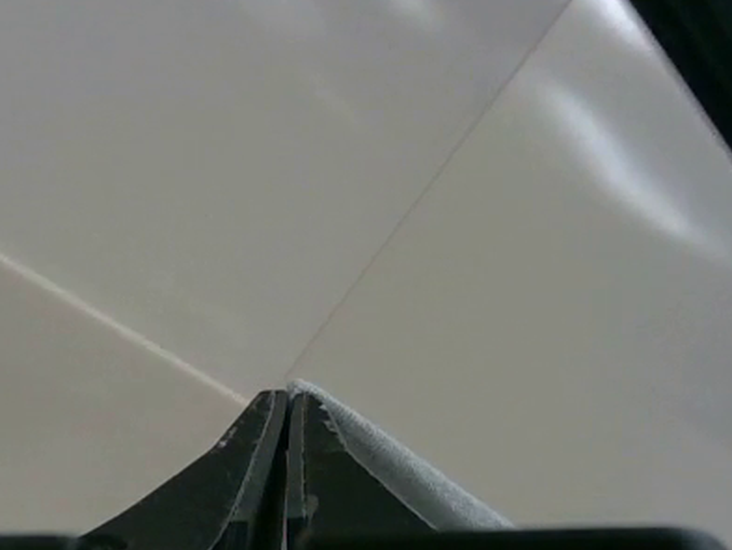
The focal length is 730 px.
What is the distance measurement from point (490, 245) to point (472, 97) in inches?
6.61

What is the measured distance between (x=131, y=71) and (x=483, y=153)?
387 mm

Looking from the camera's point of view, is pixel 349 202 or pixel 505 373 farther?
pixel 505 373

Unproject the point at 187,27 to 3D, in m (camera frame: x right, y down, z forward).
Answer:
(-0.168, -0.231, 0.686)

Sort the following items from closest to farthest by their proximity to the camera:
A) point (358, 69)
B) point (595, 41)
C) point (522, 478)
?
point (358, 69) → point (595, 41) → point (522, 478)

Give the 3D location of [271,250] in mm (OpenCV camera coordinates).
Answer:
(-102, -25, 777)

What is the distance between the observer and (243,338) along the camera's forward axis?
785 mm

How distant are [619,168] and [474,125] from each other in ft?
0.673

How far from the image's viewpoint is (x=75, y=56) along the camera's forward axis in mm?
648

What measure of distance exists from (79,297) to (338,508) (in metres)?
0.672

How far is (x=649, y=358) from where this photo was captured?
0.992 metres

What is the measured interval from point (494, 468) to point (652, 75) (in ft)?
1.692

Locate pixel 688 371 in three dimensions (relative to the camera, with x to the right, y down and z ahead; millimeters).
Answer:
(442, 135, 1024)

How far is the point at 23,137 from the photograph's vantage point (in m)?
0.643

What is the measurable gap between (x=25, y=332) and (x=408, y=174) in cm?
43.5

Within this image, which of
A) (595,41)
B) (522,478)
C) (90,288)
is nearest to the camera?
(90,288)

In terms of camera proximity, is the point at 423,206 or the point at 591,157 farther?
the point at 591,157

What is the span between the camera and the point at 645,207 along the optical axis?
0.935 meters

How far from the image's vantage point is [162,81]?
0.687 metres

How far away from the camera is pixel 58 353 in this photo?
2.276 ft

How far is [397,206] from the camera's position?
0.824m

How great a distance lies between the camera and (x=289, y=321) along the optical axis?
0.805 meters
